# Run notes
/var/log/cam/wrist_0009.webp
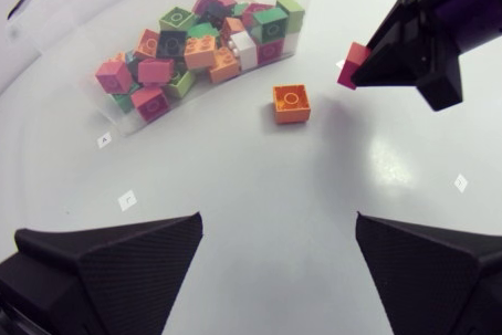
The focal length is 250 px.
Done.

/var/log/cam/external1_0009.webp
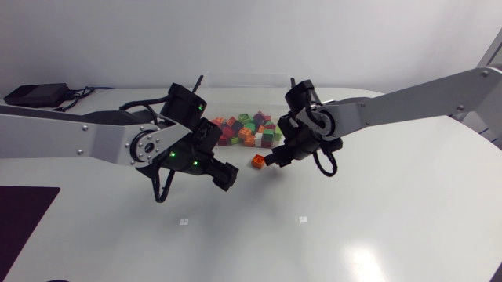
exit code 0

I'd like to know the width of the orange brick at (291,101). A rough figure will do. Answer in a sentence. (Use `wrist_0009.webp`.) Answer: Measured across, the orange brick at (291,101) comes to 3 cm.
